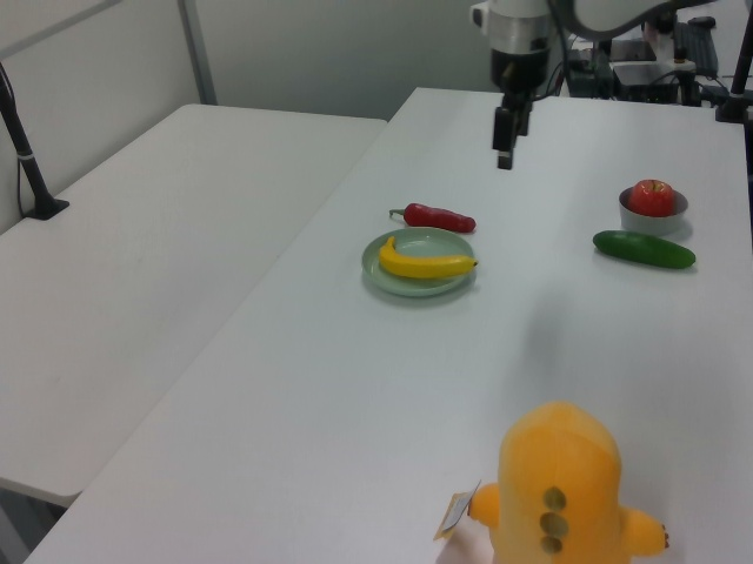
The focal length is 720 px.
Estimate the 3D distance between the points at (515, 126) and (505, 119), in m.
0.040
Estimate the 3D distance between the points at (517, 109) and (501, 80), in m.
0.045
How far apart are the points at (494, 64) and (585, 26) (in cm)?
18.1
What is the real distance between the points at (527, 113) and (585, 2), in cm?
29.8
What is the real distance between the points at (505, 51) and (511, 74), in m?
0.035
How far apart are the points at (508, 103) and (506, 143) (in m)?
0.053
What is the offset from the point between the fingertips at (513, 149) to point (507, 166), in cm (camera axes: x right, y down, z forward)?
-1.7, 3.1, -4.4
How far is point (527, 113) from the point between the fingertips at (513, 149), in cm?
5.8
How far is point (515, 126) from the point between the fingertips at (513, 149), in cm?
7.7
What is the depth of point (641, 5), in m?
0.765
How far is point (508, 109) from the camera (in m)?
0.948
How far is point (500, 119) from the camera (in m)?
0.954
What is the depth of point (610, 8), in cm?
76.5
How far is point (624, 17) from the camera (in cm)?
77.3
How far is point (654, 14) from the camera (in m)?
0.782
